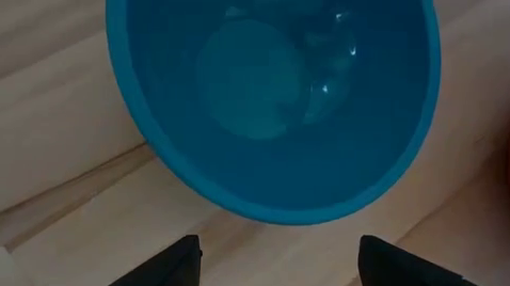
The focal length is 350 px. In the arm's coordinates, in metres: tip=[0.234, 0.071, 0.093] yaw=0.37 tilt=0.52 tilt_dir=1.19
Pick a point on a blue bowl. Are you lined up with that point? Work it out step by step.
Blue bowl: pixel (279, 86)
Going straight down, the gripper lands at: (215, 230)
Error right in the image ~ 0.034 m
Error up in the image ~ 0.082 m
Image right, in the arm's axes = (cos(yaw), sin(yaw)) = (cos(0.37), sin(0.37)) = (0.932, 0.362)
Image up, in the arm's axes = (-sin(yaw), cos(yaw)) = (-0.362, 0.932)
Move = error right * image right + error up * image up = 0.034 * (0.932, 0.362) + 0.082 * (-0.362, 0.932) = (0.002, 0.089) m
Goal = tip + move = (0.234, 0.071) + (0.002, 0.089) = (0.236, 0.160) m
Length of the move = sqrt(0.002**2 + 0.089**2) = 0.089 m
Lined up (within 0.02 m)? 0.089 >= 0.02, so no
